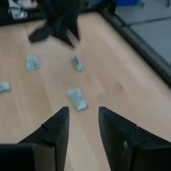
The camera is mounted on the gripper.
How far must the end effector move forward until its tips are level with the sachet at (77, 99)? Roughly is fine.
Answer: 23 centimeters
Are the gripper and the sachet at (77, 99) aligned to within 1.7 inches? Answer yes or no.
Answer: no
